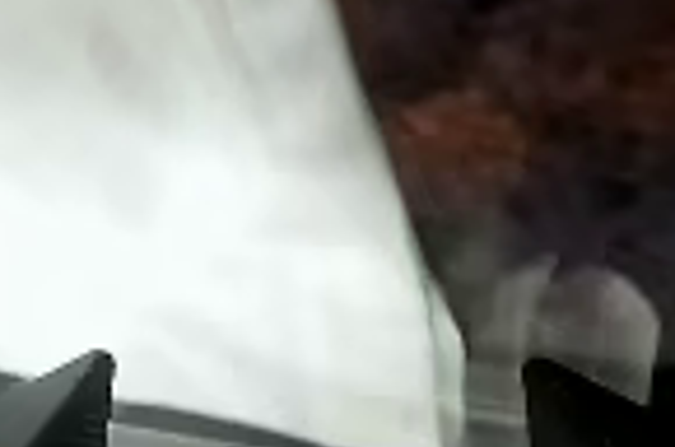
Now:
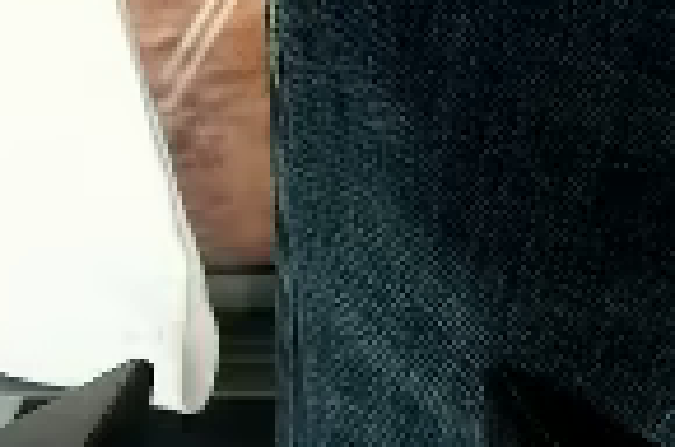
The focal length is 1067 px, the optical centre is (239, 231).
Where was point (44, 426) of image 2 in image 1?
on the gripper
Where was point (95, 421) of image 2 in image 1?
on the gripper
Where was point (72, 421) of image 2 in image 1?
on the gripper
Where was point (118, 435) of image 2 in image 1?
on the gripper
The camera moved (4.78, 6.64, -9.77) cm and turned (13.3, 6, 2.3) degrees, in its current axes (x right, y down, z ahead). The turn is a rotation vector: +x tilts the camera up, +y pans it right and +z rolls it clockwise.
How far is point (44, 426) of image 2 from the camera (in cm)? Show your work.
In image 1: it moves with the camera, so can't triangulate
Depth by eye ≈ 13.8 cm
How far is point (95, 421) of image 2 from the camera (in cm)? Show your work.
In image 1: it moves with the camera, so can't triangulate
Depth by eye ≈ 14.2 cm
